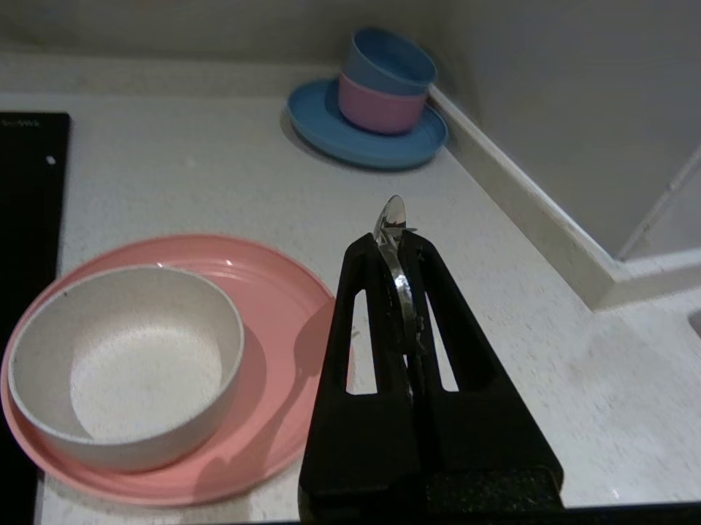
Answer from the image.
**So how far away from us is the spot at pixel (572, 266) in this picture? Measure in millimetres.**
About 465 mm.

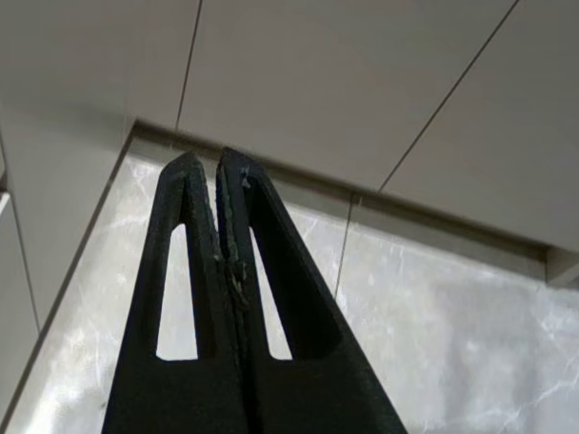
**So how far away from us is the spot at pixel (174, 88) in this picture? Measure in millimetres.**
About 875 mm.

